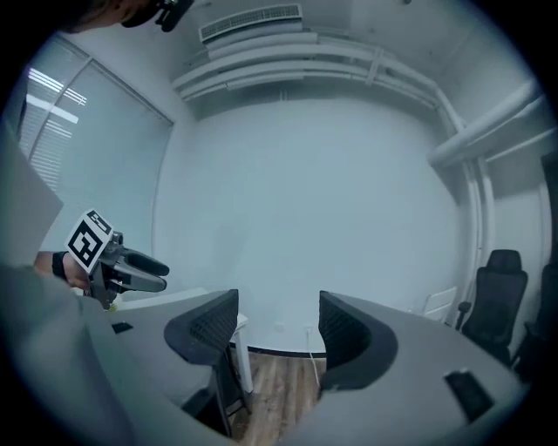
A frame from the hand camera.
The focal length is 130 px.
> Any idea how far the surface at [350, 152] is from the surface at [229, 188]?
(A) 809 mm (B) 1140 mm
B
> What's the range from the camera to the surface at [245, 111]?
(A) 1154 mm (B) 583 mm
A
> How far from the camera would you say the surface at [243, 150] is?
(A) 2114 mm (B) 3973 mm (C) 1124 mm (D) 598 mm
C
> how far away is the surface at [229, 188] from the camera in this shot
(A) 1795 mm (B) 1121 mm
B
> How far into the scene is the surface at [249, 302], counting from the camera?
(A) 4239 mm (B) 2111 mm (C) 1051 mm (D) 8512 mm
C
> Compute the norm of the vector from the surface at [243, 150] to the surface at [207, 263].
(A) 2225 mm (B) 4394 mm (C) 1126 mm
C
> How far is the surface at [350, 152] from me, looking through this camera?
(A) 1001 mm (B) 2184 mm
A
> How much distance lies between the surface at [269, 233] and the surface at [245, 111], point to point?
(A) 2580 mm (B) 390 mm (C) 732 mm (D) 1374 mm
D
